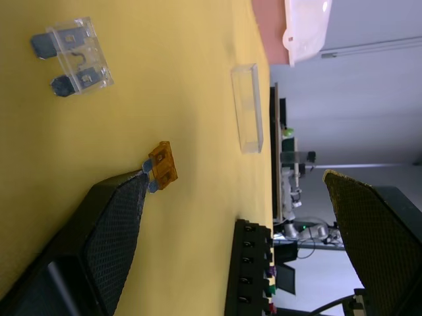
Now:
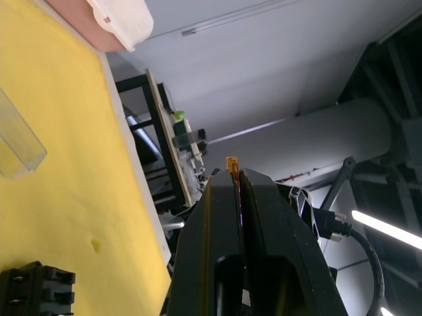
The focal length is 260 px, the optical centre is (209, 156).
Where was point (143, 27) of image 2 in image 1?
[309, 46]
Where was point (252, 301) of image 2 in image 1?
on the gripper
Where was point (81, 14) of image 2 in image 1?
[273, 31]
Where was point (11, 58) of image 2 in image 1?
[246, 63]
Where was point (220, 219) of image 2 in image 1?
on the gripper
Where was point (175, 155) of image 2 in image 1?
[279, 168]
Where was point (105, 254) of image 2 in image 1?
hidden
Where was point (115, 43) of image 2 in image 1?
[282, 57]
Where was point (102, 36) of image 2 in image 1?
[276, 50]
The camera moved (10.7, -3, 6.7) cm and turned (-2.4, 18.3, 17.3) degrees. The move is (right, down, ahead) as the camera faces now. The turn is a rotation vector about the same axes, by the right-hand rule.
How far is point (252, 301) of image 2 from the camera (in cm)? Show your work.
Same point in image 1: it moves with the camera, so can't triangulate
Depth by eye ≈ 6.5 cm
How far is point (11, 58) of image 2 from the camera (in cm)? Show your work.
Same point in image 1: (246, 63)
Lens distortion: small
Without the rotation = (246, 63) rotated by (2.4, -18.3, -17.3) degrees = (131, 54)
Parallax in x = 131 - 11 = 120 px
Pixels from centre = 131 - 209 = -78 px
Depth = (focal length · move right - pixels from centre · move ahead) / parallax = (260 · 10.7 - (-78) · 6.7) / 120 = (2782 - (-522.6)) / 120 = 3304.6 / 120 = 27.5 cm
